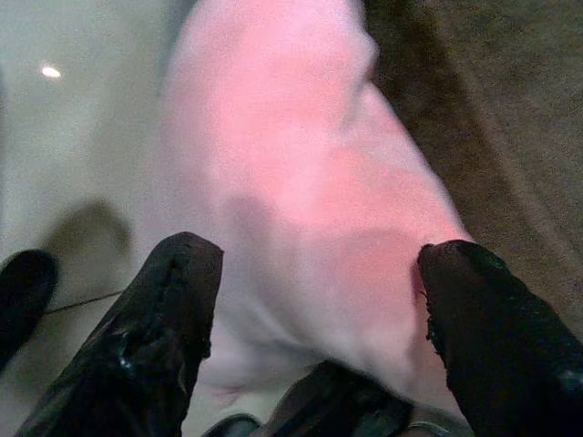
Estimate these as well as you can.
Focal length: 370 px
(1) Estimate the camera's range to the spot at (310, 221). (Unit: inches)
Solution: 5 inches
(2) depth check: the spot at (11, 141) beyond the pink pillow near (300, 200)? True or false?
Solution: true
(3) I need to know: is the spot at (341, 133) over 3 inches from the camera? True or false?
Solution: true
